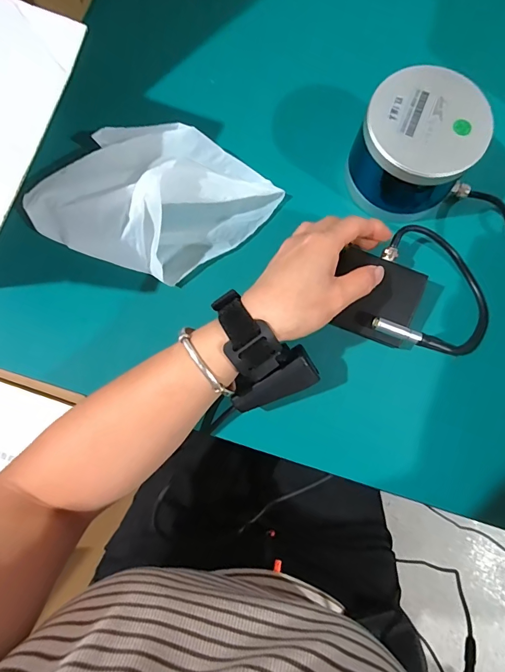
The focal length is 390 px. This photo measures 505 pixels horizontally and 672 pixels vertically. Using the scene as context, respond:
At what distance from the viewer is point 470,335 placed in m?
0.35

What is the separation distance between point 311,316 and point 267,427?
119 millimetres

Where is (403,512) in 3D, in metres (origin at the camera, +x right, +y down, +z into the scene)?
(0.395, 0.461, 1.021)

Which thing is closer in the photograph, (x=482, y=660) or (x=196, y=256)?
(x=196, y=256)

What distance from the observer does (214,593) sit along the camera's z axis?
0.920 feet

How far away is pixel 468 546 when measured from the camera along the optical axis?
3.362 ft

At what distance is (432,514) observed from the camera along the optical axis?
1.02 meters

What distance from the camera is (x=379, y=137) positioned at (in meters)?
0.31

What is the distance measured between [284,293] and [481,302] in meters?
0.21

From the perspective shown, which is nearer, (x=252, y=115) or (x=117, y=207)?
(x=117, y=207)

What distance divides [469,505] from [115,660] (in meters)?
0.29

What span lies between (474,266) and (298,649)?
34.7 cm

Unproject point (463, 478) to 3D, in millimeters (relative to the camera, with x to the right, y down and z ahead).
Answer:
(185, 125, 344)

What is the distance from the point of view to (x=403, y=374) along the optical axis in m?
0.35

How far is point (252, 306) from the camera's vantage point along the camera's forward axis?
27.5 cm

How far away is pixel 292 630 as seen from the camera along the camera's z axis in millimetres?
259

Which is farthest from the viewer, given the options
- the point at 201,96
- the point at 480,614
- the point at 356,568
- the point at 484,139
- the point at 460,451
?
the point at 480,614

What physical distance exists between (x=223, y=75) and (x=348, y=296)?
28.7 cm

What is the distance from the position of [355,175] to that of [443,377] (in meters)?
0.20

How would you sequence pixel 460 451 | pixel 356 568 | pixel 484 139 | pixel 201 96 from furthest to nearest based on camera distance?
pixel 356 568 → pixel 201 96 → pixel 460 451 → pixel 484 139

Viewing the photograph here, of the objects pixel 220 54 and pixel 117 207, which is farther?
pixel 220 54

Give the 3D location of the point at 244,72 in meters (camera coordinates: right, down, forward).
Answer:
(-0.008, -0.276, 0.409)

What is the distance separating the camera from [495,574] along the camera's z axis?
101.3 cm
